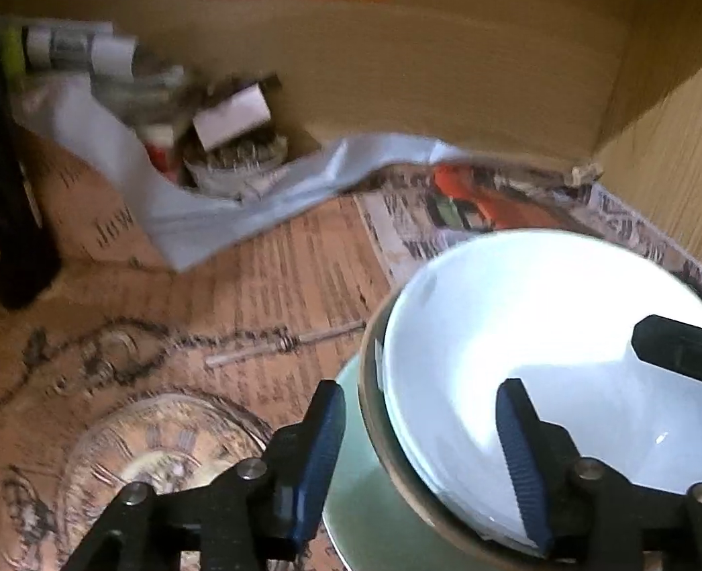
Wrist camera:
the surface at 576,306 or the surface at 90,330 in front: surface at 576,306
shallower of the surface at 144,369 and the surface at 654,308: surface at 654,308
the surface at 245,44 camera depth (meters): 0.369
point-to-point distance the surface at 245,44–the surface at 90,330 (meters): 0.311
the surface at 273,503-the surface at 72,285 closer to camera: surface at 273,503
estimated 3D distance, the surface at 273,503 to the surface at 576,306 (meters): 0.154
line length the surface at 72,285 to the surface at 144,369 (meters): 0.115
